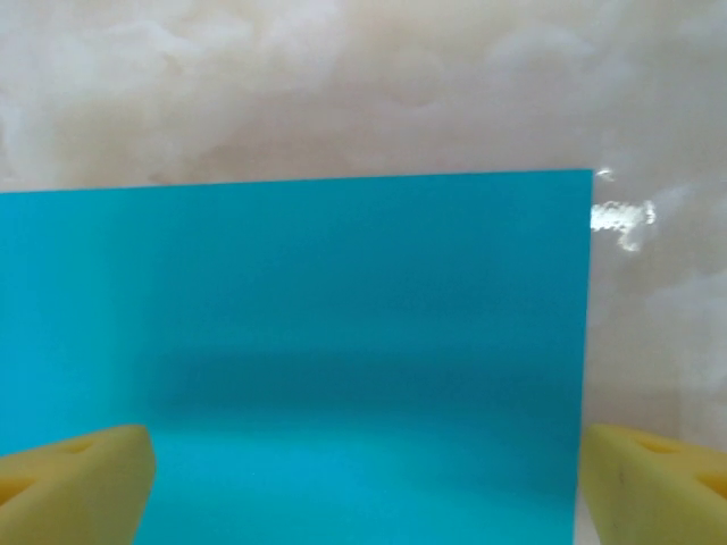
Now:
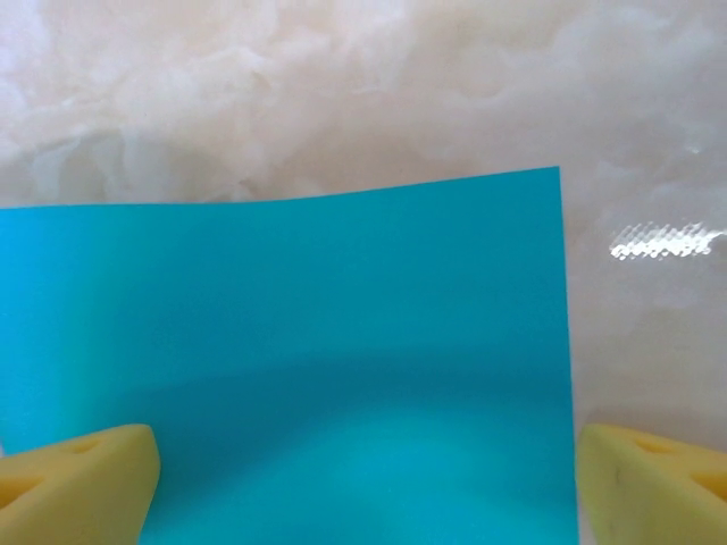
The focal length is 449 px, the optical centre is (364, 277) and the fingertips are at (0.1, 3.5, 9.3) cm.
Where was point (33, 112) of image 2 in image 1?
out of view
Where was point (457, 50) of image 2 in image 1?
[390, 54]
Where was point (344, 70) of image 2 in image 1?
[268, 64]
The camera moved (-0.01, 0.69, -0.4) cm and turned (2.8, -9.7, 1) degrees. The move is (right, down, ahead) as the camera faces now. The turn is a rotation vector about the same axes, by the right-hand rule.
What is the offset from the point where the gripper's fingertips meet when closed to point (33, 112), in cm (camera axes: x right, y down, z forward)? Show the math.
Same point in image 1: out of view, so can't triangulate
Estimated depth ~ 13.3 cm
Right of the camera ~ -10.0 cm
Down from the camera ~ -5.0 cm
From the fingertips = (right, down, depth) - fingertips = (-10.0, -5.0, 13.3) - (0.1, 3.5, 9.3) = (-10.1, -8.5, 4.0) cm
Between the fingers? no
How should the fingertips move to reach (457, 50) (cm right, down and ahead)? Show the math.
Same point in image 1: (390, 54)
Lens distortion: small
Corrected for the turn = (390, 54) rotated by (-2.8, 9.7, -1) degrees = (463, 75)
Parallax in y = 75 - 50 = 25 px
Pixels from centre = 75 - 277 = -202 px
Depth = (focal length * move down - pixels from centre * move ahead) / parallax = (449 * 0.69 - (-202) * (-0.4)) / 25 = (309.81 - 80.8) / 25 = 229.01 / 25 = 9.2 cm
Right of the camera = (x - centre x) * depth / focal length = (457 - 364) * 9.2 / 449 = 1.9 cm
Down from the camera = (y - centre y) * depth / focal length = (50 - 277) * 9.2 / 449 = -4.7 cm
From the fingertips = (right, down, depth) - fingertips = (1.9, -4.7, 9.2) - (0.1, 3.5, 9.3) = (1.8, -8.2, -0.1) cm
Between the fingers? no
